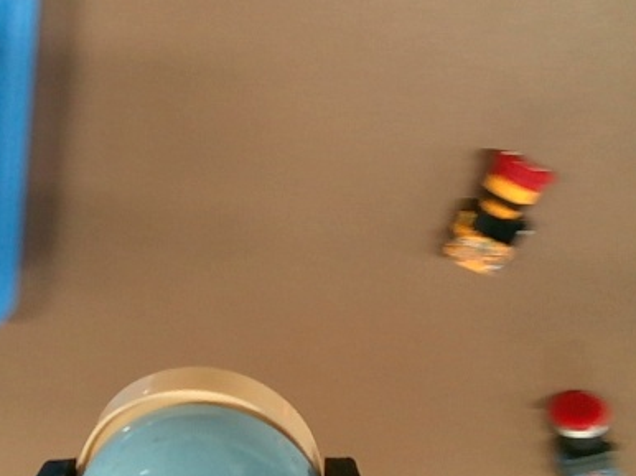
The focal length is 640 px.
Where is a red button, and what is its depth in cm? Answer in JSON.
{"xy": [579, 414], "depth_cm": 45.8}
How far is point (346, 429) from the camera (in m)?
0.498
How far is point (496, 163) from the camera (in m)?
0.411
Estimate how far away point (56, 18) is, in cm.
40.3
